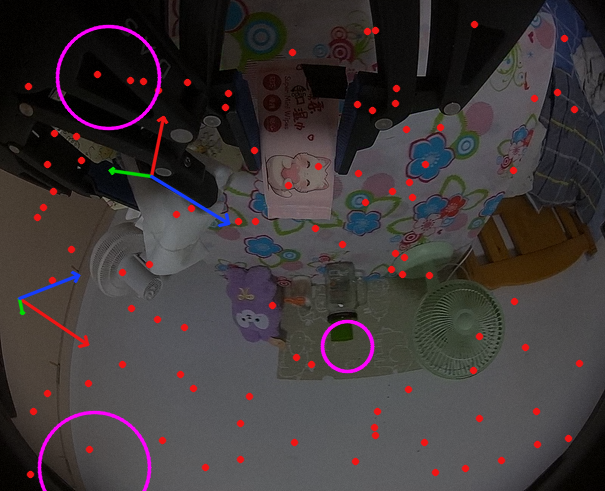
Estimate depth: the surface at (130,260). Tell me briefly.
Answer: Around 24.6 inches.
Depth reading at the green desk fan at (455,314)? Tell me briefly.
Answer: Around 13.6 inches.
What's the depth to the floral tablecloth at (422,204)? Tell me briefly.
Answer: Close to 15.0 inches.
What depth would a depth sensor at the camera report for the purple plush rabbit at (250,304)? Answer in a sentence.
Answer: That's 21.7 inches.
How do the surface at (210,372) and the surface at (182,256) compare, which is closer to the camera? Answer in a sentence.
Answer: It's the surface at (182,256).
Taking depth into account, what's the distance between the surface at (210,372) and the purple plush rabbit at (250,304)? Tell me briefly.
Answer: Looks like 11.3 inches.
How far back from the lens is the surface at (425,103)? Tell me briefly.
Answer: Somewhere near 2.6 inches.
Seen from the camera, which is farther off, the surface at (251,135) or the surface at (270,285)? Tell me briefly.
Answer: Looks like the surface at (270,285).
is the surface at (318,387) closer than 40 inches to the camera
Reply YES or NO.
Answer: YES
